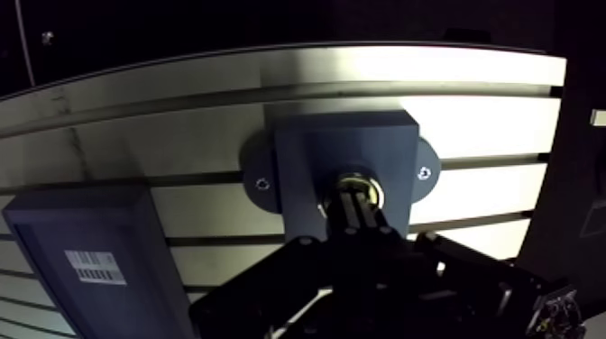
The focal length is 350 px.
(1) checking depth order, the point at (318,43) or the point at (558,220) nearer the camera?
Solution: point at (318,43)
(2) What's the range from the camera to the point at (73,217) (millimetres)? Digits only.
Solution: 193
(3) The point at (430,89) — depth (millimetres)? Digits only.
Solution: 188
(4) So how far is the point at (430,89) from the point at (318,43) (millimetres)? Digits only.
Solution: 72
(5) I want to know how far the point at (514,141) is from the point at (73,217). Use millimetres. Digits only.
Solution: 296
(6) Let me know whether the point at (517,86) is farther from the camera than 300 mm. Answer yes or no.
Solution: No
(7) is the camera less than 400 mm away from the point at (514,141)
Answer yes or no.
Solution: Yes
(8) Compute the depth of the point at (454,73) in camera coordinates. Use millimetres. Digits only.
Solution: 177
